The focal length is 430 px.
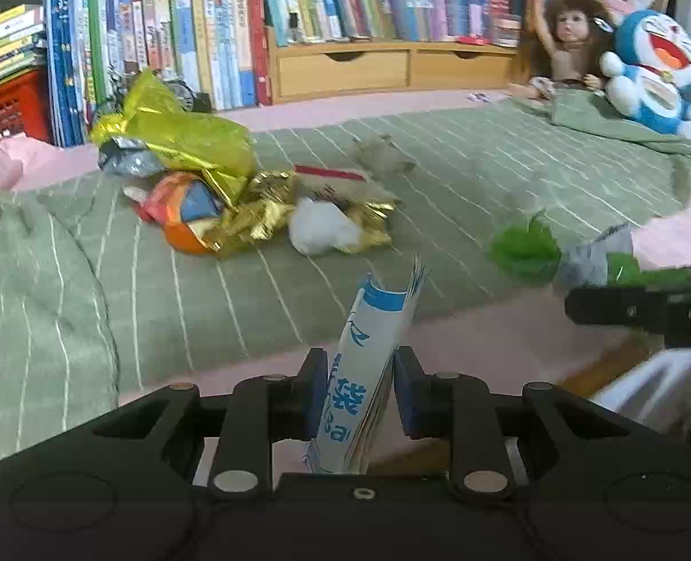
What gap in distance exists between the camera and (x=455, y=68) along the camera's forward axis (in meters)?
0.702

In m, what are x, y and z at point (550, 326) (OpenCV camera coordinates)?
(0.122, 0.029, 0.234)

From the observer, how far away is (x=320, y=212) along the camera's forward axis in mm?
272

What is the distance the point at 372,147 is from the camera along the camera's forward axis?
39.7 cm

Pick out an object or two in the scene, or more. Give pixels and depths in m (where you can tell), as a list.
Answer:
- orange wrapper (184, 210): 0.295 m
- yellow foil bag (178, 136)
- blue plush toy (651, 68): 0.491 m
- white crumpled wad (318, 227): 0.268 m
- doll (566, 45): 0.608 m
- blue-and-white paper packet (375, 335)

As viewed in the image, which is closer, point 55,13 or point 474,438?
point 474,438

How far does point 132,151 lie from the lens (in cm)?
28.0

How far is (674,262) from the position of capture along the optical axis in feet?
0.911

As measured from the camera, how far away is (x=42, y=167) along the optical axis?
1.547ft

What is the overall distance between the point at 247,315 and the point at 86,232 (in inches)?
7.67

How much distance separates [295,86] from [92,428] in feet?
2.177

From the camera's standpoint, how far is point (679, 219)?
0.333m

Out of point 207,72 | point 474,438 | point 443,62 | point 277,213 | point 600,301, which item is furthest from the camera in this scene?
point 443,62

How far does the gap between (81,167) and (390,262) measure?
43.1cm

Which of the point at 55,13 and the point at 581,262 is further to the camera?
the point at 55,13

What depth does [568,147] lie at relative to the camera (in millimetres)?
478

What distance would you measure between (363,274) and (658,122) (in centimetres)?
58.7

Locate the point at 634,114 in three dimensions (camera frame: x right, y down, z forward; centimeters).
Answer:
(44.6, -25.2, 51.0)
